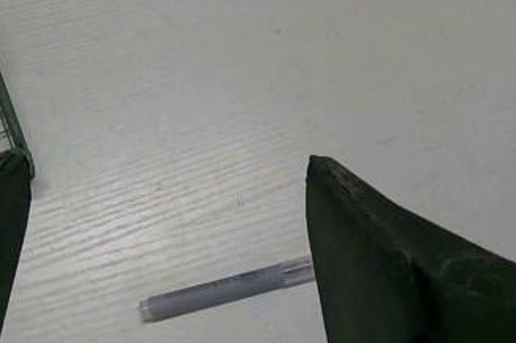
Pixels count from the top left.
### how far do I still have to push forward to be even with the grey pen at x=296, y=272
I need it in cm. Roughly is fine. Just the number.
7

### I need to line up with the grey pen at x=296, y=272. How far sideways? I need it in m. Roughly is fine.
0.07 to the right

